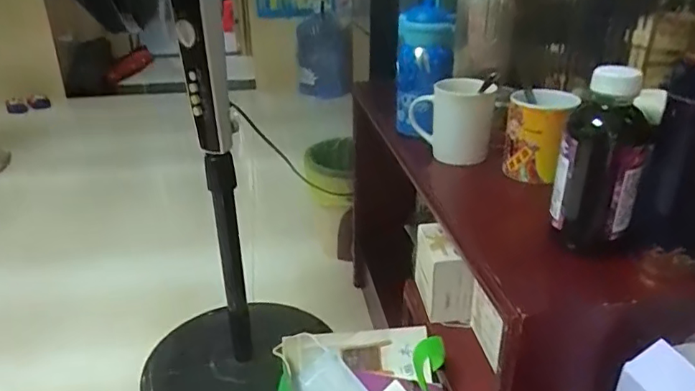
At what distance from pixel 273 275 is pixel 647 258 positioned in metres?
1.152

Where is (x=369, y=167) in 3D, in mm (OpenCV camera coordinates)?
(52, -66, 1310)

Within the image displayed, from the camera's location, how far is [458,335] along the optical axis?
0.685 meters

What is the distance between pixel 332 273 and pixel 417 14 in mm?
877

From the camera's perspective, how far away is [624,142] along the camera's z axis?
1.560 feet

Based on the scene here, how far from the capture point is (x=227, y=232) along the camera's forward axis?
1.097 meters

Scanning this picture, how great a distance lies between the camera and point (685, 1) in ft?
1.744

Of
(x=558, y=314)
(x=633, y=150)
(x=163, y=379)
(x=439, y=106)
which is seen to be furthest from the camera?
(x=163, y=379)

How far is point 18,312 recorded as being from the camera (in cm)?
139.8

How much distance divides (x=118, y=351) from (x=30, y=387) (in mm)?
211

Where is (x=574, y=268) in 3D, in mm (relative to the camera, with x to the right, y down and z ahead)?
(218, 70, 530)

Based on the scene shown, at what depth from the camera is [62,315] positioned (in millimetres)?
1422

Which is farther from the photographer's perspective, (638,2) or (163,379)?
(163,379)

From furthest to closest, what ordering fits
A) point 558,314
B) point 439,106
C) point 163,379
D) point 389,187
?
point 389,187, point 163,379, point 439,106, point 558,314

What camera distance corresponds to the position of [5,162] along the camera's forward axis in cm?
200.4

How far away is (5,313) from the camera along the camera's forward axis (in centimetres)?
139.8

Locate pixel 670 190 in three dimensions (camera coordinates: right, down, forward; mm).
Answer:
(282, -4, 480)

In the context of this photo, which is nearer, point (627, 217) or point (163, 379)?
point (627, 217)

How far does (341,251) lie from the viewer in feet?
4.996

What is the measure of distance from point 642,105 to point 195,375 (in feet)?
3.031

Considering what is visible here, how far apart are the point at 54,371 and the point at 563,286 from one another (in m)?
1.050

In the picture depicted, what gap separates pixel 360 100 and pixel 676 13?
2.070 ft
